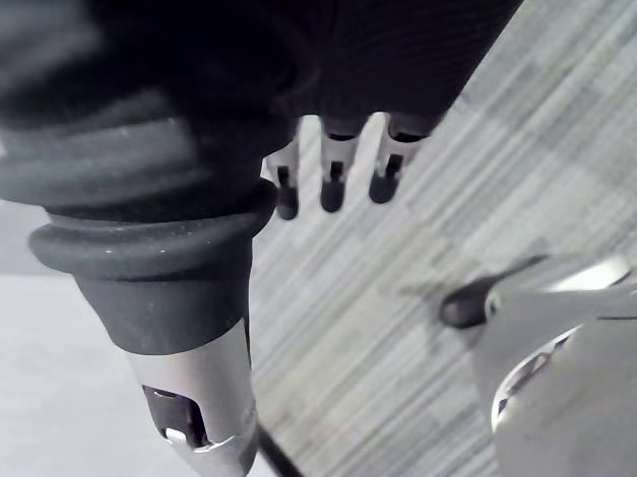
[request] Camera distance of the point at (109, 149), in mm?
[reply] 46mm
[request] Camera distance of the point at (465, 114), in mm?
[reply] 598mm
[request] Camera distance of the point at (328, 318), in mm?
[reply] 638mm
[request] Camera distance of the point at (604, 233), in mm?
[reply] 495mm
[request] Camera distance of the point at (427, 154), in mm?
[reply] 612mm
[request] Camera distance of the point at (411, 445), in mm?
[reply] 548mm
